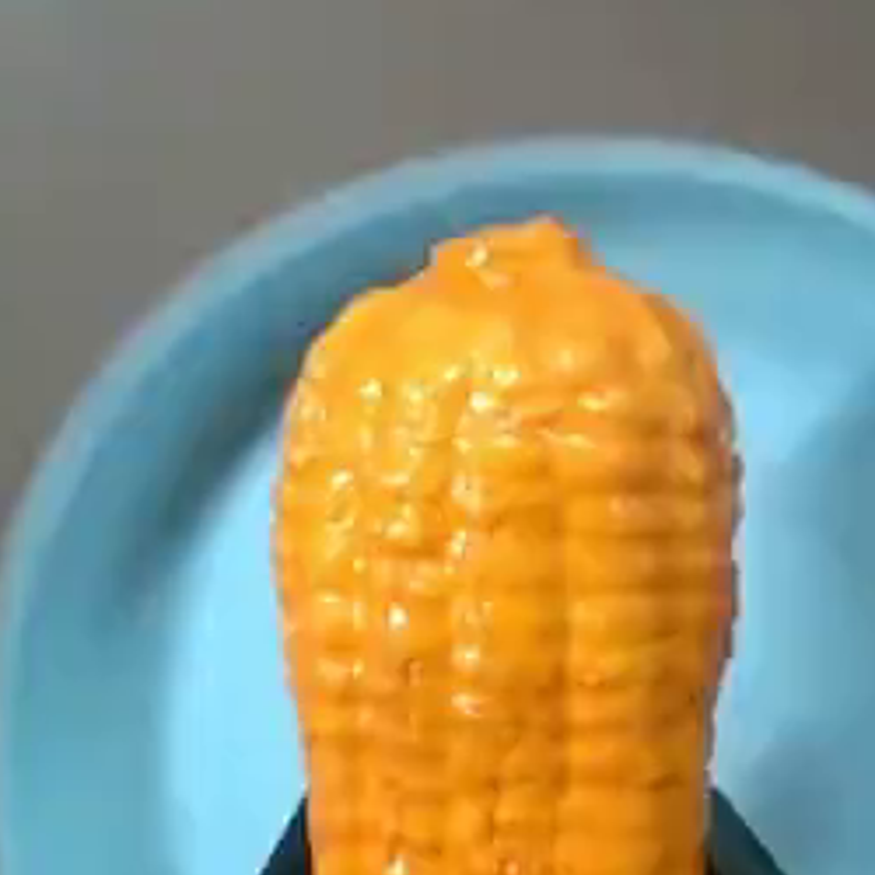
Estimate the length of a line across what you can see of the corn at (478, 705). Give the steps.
Real size ≈ 3.7 cm
Opposite edges: (299, 705), (715, 705)
Size in pixels = 715 - 299 = 416 px
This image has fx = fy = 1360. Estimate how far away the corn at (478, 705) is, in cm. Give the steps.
Distance = focal length × real size / size in pixels = 1360 × 3.7 / 416 = 12.1 cm
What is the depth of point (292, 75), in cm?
19.9
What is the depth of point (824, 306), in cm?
18.4
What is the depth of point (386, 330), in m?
0.120
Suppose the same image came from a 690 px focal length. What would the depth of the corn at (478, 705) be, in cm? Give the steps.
Distance = focal length × real size / size in pixels = 690 × 3.7 / 416 = 6.1 cm
